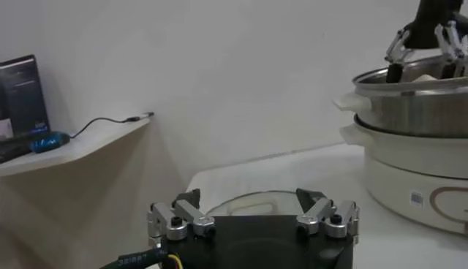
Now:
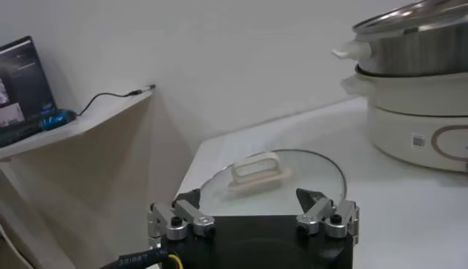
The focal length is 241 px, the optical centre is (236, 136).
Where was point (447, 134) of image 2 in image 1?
[446, 194]
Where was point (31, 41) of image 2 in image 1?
[34, 59]
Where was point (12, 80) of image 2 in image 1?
[7, 96]
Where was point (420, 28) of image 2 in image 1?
[417, 93]
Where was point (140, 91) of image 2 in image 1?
[138, 118]
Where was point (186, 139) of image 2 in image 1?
[179, 169]
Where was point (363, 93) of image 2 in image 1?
[361, 144]
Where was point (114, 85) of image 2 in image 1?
[112, 110]
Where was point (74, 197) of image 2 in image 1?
[53, 221]
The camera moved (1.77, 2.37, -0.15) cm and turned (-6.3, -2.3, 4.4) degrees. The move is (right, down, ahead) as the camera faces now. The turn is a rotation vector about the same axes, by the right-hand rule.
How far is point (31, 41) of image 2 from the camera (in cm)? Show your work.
In image 1: (34, 59)
Lens distortion: small
Without the rotation = (34, 59) rotated by (6.3, 2.3, -4.4) degrees = (36, 48)
Shift in y = 48 - 41 = 7 px, too small to triangulate
Depth ≈ 71.9 cm
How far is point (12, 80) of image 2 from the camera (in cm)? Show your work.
In image 1: (7, 96)
Lens distortion: small
Without the rotation = (7, 96) rotated by (6.3, 2.3, -4.4) degrees = (17, 87)
Shift in y = 87 - 80 = 7 px, too small to triangulate
Depth ≈ 74.1 cm
